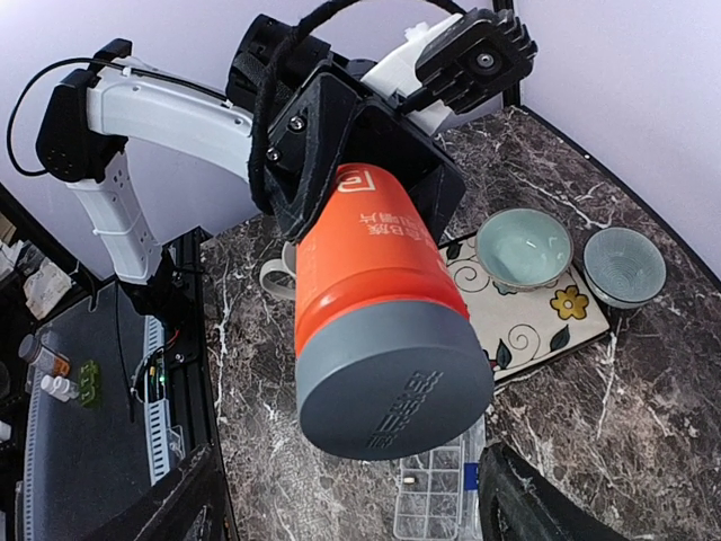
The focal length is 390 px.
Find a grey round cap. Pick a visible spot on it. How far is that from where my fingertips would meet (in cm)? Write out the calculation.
Where the fingertips would meet: at (351, 467), depth ≈ 9.4 cm
Grey round cap: at (394, 378), depth ≈ 8.4 cm
Forward = object depth - fingertip depth = 8.4 - 9.4 = -1.0 cm
Right of the fingertips ≈ 1.0 cm
Down from the fingertips ≈ -2.8 cm
Total distance = √(forward² + right² + down²) = √((-1.0)² + 1.0² + (-2.8)²) = 3.1 cm
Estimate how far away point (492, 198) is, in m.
0.571
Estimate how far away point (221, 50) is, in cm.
52.3
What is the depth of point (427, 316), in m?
0.087
